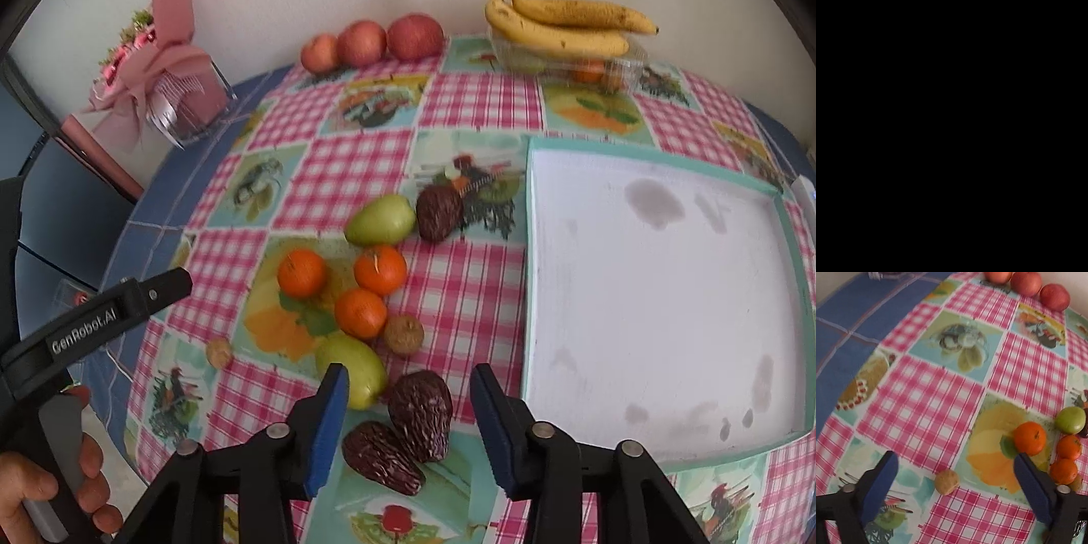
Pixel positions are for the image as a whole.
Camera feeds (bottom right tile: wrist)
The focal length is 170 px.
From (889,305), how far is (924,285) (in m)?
0.100

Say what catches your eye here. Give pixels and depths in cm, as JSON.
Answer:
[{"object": "small brown fruit", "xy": [946, 481], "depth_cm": 15.5}]

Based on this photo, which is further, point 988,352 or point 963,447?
point 988,352

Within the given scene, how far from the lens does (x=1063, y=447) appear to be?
0.574 ft

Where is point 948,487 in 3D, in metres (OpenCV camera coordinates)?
(-0.003, 0.076, 0.154)

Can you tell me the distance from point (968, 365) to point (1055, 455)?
171mm

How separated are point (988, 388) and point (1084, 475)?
19.4 cm

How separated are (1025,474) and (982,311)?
0.935 feet

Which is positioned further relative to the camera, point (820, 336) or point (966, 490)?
point (820, 336)

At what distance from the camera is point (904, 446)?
0.185m

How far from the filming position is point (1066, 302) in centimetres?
27.8

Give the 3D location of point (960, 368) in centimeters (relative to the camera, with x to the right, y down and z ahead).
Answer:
(1.2, -5.3, 22.8)

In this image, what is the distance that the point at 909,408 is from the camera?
20.2 centimetres

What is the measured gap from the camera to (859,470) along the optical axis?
16.9cm

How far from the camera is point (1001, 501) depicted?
6.64 inches

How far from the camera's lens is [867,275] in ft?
1.087

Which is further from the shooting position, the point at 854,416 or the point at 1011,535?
the point at 854,416

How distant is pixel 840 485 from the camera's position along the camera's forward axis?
0.518 feet
